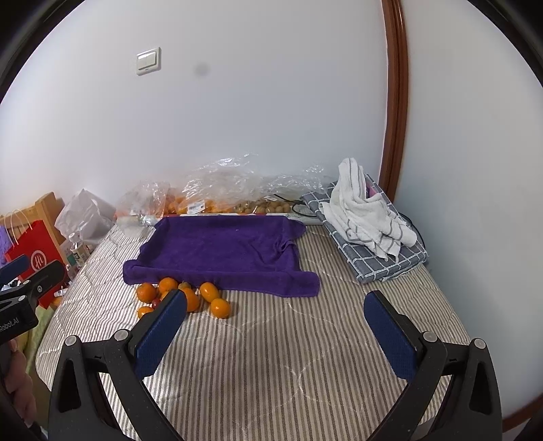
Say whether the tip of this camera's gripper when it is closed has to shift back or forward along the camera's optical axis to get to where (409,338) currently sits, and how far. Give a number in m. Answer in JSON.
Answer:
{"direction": "back", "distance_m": 0.066}

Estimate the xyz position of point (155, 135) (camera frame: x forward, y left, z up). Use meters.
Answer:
(0.537, 0.387, 0.306)

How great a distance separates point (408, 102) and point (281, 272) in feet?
2.176

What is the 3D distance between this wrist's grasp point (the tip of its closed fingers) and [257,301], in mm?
244

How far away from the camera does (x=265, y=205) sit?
0.597 m

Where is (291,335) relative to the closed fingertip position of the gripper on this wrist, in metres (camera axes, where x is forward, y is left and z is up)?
(0.166, -0.023, -0.127)

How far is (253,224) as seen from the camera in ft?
1.729

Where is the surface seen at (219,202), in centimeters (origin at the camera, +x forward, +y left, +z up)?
(58.4, 16.3, 8.0)

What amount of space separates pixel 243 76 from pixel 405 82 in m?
0.519

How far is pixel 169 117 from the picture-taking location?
516mm

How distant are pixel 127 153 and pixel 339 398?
2.782 ft

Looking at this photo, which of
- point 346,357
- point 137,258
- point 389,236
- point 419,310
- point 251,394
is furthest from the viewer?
point 389,236

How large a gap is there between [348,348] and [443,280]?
376 millimetres

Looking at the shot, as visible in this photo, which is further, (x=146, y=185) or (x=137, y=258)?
(x=146, y=185)

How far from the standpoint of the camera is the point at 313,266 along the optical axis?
428 mm

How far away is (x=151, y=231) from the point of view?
1.742 feet

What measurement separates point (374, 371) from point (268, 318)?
0.195 m

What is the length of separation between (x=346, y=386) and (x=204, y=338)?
22.5 cm

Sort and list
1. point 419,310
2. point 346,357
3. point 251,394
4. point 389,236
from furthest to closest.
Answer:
point 389,236
point 419,310
point 346,357
point 251,394

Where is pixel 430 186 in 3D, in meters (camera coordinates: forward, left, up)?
(0.470, -0.444, 0.126)

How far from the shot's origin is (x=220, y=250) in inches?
18.10

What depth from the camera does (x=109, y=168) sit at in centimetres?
56.3

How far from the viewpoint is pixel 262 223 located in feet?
1.723

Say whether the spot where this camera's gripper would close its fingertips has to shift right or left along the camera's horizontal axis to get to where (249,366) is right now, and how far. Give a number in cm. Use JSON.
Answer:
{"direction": "left", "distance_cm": 3.8}

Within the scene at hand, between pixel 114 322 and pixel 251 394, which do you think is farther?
pixel 114 322

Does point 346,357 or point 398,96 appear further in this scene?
point 398,96

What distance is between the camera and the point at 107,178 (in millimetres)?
581
